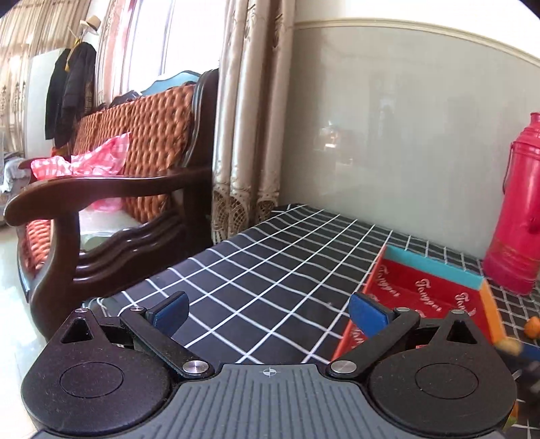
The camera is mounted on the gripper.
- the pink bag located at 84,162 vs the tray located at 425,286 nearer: tray
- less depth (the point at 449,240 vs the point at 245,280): point at 245,280
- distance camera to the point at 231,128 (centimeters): 58.2
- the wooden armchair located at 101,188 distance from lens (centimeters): 44.0
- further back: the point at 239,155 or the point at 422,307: point at 239,155
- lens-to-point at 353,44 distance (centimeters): 49.0
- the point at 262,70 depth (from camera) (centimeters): 52.9
